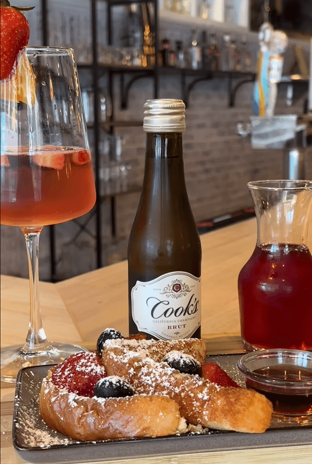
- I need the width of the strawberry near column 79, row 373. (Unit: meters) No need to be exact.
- Around 0.04 meters across.
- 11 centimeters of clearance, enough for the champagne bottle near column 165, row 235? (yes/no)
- Yes
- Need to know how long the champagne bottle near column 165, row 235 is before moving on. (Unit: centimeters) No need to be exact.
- I make the champagne bottle near column 165, row 235 about 19 centimeters.
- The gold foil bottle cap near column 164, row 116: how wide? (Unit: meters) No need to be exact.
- Looks like 0.03 meters.
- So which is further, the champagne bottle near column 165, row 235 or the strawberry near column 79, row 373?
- The champagne bottle.
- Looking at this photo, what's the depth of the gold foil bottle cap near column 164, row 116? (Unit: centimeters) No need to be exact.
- It's roughly 68 centimeters from the lens.
